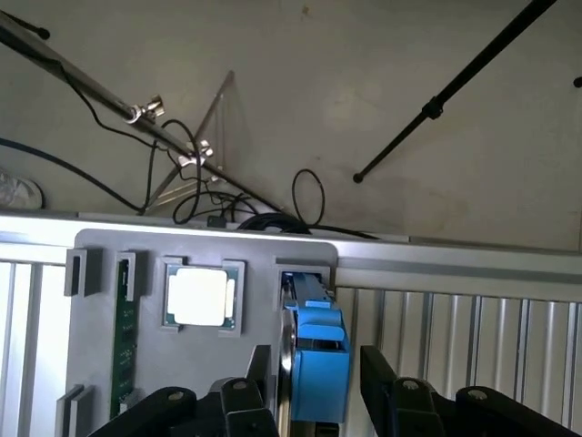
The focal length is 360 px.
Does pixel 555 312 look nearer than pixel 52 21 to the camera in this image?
Yes

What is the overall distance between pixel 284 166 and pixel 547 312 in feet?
2.99

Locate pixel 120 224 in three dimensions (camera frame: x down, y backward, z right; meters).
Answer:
(0.001, -0.286, -0.136)

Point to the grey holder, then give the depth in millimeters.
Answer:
[110,264], 279 millimeters

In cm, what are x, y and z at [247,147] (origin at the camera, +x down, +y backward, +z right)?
(-23.6, -113.3, -13.4)

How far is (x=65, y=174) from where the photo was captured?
1127mm

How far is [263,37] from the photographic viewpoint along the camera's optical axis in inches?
45.05

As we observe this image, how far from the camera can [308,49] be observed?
1.15 metres

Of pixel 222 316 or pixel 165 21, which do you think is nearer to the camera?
pixel 222 316

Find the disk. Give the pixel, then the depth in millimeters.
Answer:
(318,332), 125 millimeters

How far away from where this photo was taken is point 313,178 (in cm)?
113.8

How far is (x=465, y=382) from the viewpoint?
0.29 m

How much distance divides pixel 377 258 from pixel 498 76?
46.47 inches

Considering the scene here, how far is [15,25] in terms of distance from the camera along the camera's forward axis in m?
0.26

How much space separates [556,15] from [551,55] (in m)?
0.13

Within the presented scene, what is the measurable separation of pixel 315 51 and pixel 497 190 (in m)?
0.75

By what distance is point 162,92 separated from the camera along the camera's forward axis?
1135 millimetres

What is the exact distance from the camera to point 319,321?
0.417 feet

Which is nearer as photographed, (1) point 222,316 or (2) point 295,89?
(1) point 222,316
